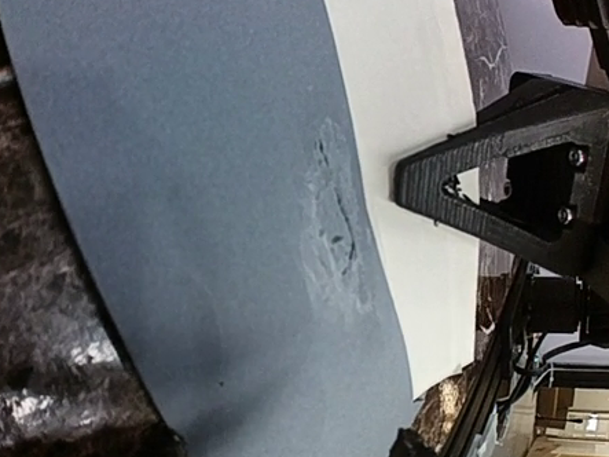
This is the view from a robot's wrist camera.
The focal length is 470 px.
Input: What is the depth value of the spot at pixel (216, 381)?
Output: Approximately 0.103 m.
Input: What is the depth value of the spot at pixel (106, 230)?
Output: Approximately 0.081 m.
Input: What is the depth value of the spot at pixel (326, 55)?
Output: Approximately 0.137 m.
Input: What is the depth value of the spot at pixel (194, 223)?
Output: Approximately 0.098 m.
